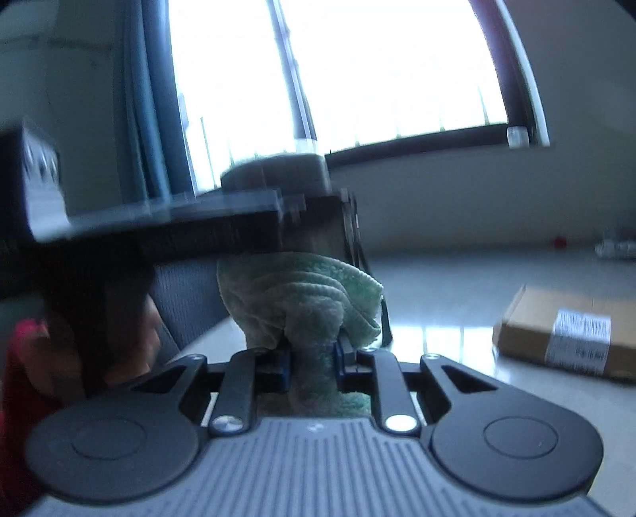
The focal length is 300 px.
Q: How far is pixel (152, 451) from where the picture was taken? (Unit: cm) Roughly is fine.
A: approximately 4 cm
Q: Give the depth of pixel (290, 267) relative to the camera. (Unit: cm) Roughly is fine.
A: approximately 11 cm
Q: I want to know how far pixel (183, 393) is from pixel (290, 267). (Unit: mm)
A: approximately 63 mm
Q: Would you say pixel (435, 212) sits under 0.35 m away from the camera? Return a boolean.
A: false
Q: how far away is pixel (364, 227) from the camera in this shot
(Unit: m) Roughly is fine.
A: approximately 0.79 m
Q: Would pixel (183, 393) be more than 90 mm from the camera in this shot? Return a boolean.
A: false
